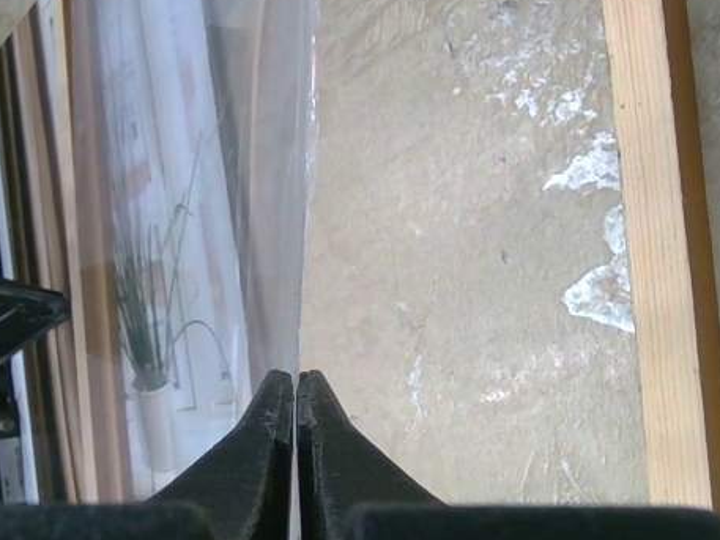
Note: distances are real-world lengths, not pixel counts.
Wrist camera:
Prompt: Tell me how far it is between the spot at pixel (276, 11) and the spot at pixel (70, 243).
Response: around 22.7 centimetres

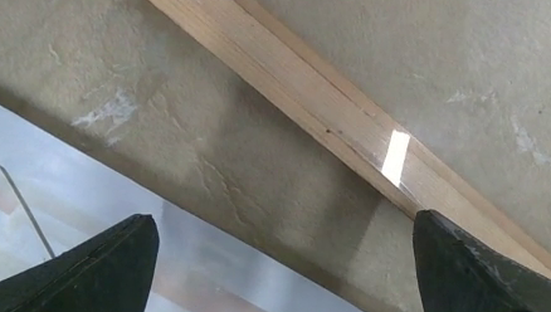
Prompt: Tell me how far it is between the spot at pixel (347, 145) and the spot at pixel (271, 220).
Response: around 3.4 centimetres

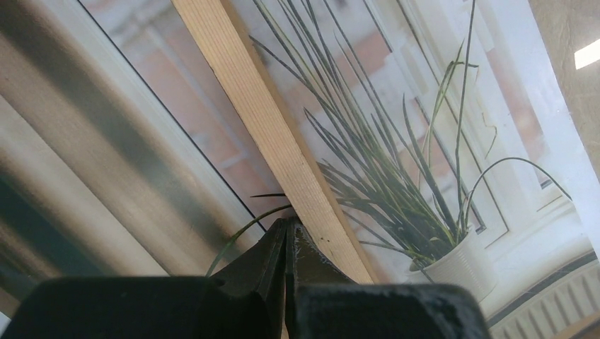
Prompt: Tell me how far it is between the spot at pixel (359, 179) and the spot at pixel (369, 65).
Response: around 5.5 centimetres

